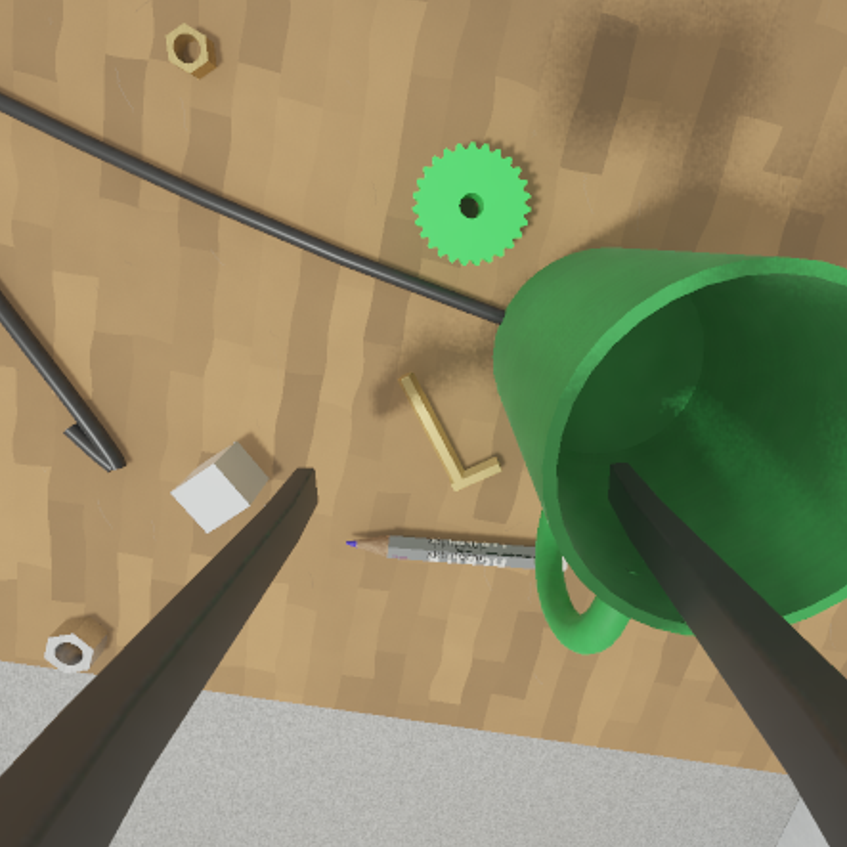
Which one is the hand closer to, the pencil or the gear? the pencil
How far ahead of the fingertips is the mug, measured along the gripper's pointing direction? 2.9 centimeters
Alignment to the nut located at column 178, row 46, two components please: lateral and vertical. left by 9.6 centimeters; up by 13.4 centimeters
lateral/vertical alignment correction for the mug right by 9.2 centimeters; up by 0.8 centimeters
